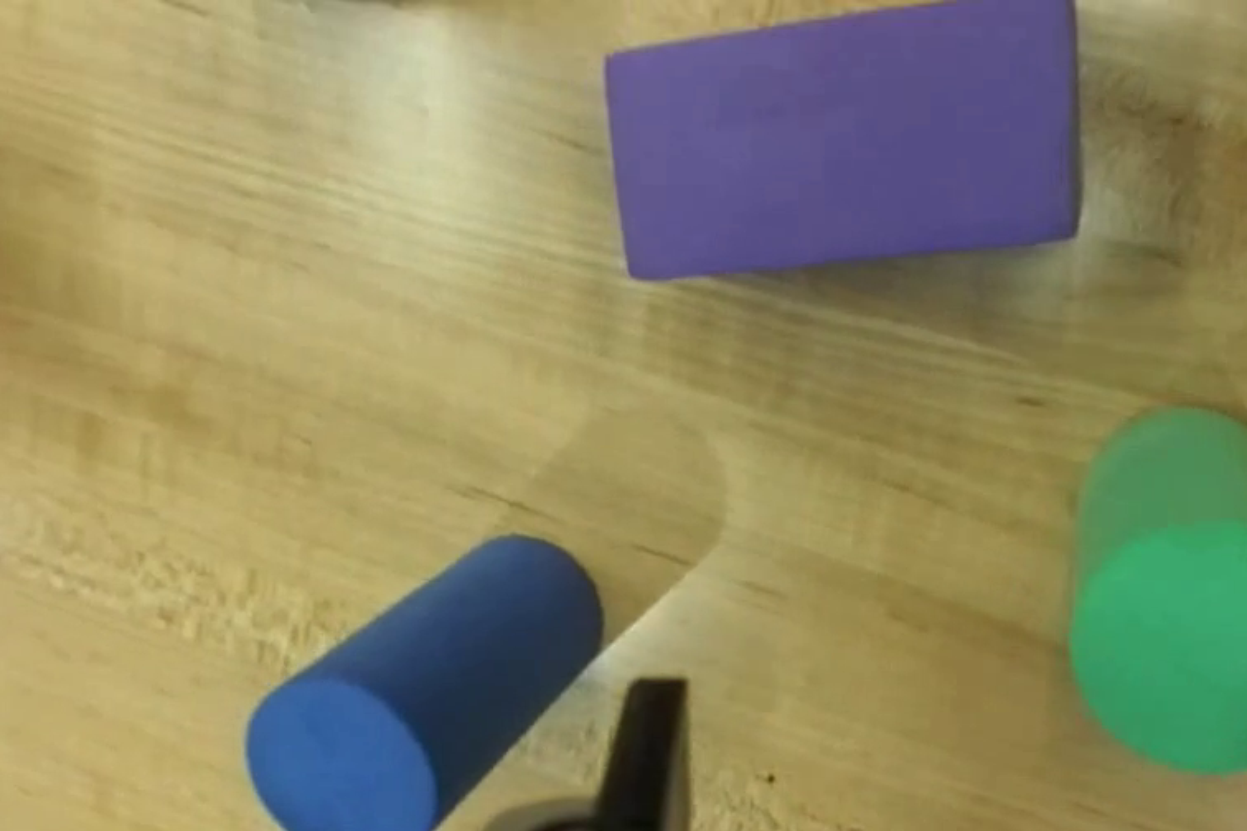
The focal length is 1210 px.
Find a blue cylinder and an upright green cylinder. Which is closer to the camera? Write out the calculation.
Blue cylinder: pixel (401, 699), depth ≈ 21.5 cm
Upright green cylinder: pixel (1211, 647), depth ≈ 16.8 cm
Comparison: 16.8 < 21.5
Answer: upright green cylinder
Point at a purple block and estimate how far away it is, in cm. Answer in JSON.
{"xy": [845, 140], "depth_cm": 19.3}
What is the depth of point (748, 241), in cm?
20.3
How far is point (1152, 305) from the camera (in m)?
0.228
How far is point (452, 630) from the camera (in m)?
0.237
